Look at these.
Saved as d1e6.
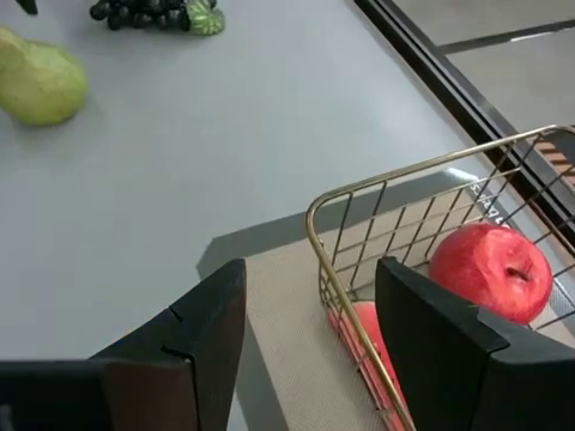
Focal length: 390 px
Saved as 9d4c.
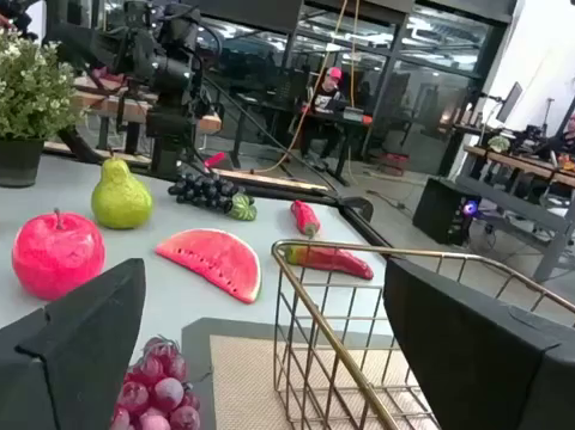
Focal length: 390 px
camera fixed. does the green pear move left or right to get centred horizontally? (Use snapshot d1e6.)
right
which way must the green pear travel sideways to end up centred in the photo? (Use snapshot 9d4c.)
right
